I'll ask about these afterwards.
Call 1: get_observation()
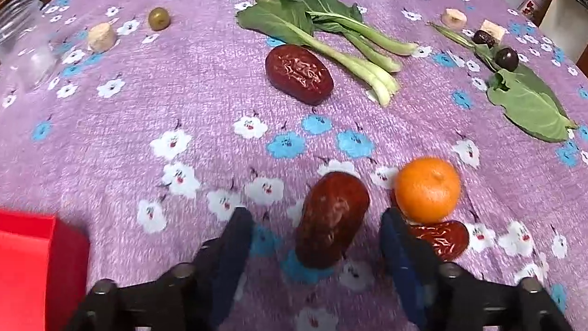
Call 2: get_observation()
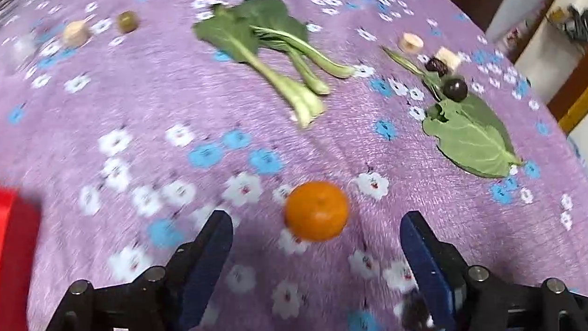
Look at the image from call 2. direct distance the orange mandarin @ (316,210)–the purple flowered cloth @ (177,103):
6 in
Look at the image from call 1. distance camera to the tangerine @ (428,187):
5 in
